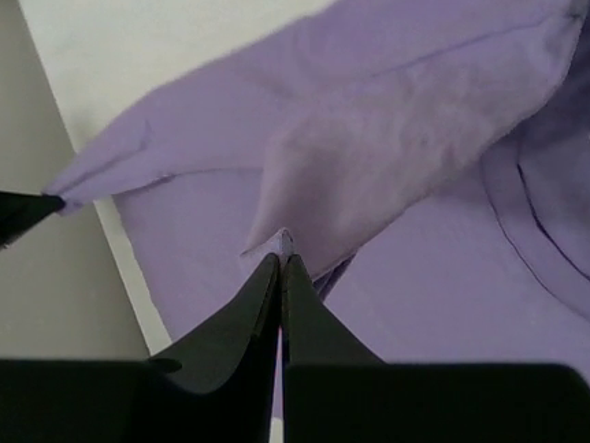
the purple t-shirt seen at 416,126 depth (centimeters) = 27.4
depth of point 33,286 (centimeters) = 85.9
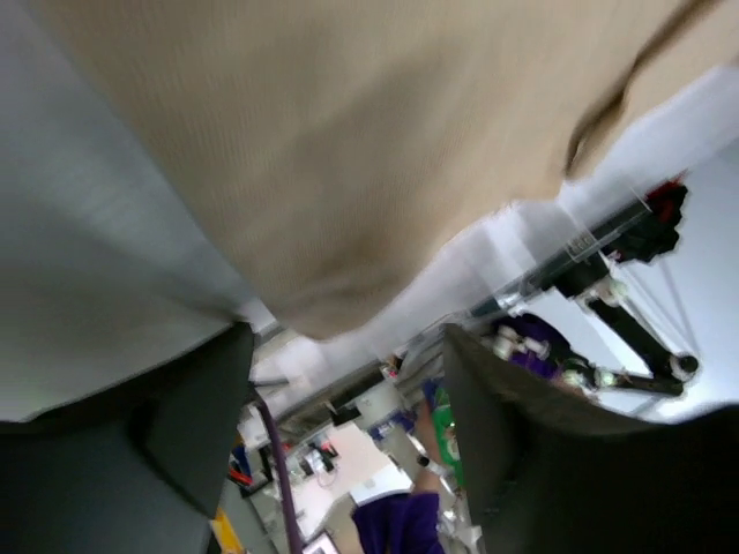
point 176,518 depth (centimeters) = 9.2
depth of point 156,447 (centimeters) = 8.3
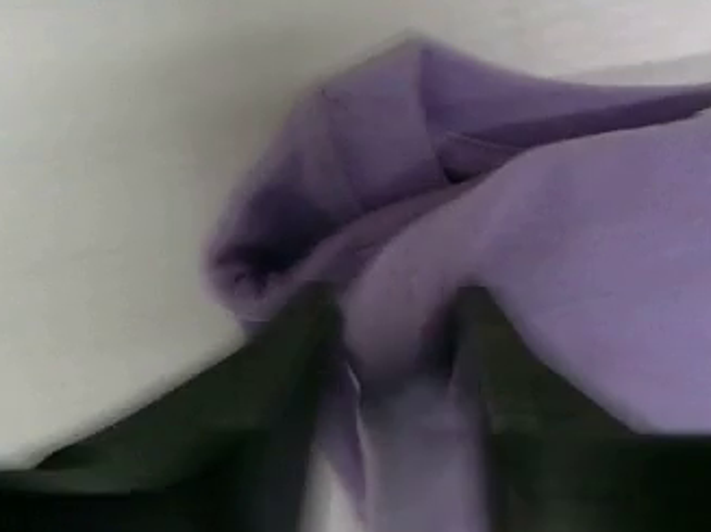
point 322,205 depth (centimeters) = 18.1
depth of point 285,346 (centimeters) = 11.3
